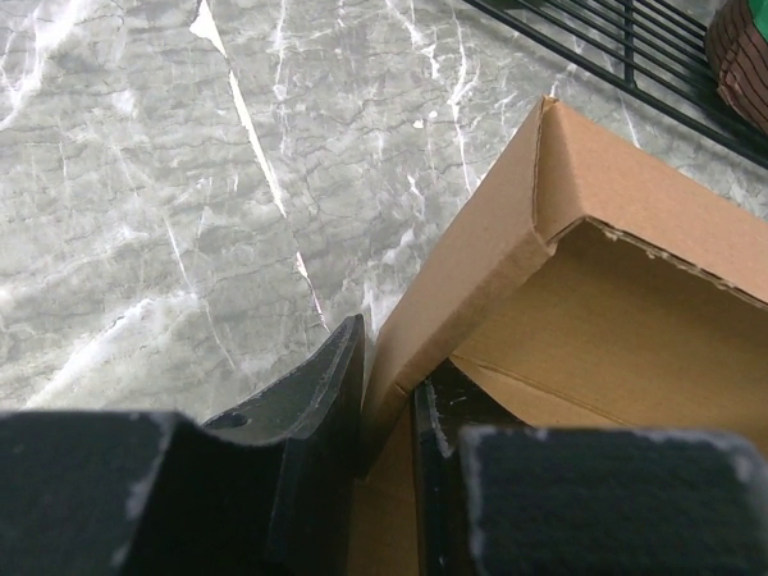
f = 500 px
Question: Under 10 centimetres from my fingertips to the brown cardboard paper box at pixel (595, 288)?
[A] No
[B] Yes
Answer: B

